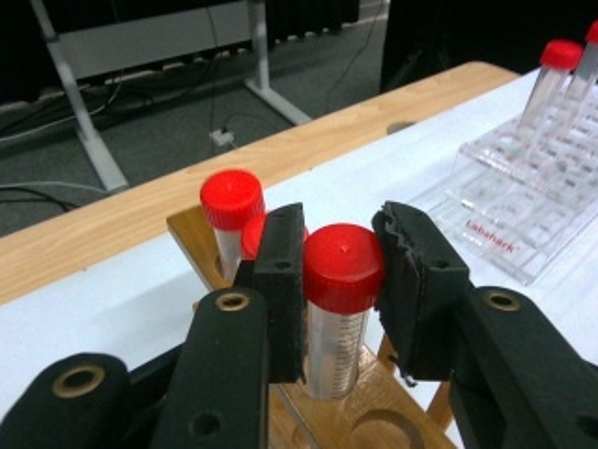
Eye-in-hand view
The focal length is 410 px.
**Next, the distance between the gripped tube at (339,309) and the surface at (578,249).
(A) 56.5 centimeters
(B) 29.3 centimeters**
(B)

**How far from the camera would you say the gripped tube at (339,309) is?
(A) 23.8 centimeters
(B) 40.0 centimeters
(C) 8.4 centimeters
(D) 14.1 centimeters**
(C)

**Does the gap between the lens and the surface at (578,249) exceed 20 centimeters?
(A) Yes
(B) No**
(A)

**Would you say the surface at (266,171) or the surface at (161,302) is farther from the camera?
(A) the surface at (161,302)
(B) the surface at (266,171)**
(B)

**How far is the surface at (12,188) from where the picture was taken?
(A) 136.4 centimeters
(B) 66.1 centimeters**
(A)

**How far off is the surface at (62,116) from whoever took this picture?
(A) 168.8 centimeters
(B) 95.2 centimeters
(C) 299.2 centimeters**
(A)

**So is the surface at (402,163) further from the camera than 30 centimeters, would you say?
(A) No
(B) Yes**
(B)

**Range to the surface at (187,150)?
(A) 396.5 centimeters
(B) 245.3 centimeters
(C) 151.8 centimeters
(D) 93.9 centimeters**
(C)

